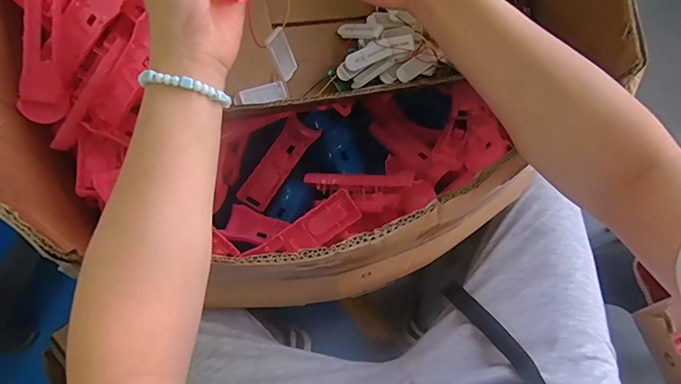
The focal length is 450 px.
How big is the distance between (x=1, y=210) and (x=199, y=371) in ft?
0.853

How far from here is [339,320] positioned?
1.038 metres

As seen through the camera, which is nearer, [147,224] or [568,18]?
[147,224]

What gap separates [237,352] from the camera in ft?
1.723

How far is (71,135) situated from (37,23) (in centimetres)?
13.2

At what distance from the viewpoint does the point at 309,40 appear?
1.781 feet

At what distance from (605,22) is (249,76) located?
46.4 centimetres

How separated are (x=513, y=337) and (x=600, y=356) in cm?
9.6

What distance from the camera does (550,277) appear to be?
1.802ft

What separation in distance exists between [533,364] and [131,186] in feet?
1.432

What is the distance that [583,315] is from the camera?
51.9 cm

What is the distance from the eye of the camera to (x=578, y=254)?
1.877 ft

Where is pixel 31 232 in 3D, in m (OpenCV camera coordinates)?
(-0.237, 0.031, 0.342)

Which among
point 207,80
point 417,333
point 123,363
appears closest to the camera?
point 123,363

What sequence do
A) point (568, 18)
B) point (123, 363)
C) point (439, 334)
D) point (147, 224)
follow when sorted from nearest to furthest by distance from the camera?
point (123, 363) < point (147, 224) < point (568, 18) < point (439, 334)

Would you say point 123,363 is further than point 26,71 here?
No

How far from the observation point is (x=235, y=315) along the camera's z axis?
0.606 meters

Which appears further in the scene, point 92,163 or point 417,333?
point 417,333

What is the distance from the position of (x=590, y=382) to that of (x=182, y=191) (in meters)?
0.460

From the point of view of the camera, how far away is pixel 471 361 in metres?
0.508

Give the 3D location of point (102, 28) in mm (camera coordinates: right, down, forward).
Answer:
(-283, -195, 530)

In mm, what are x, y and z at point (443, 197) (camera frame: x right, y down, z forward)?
(82, 4, 355)

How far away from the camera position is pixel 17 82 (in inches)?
20.50
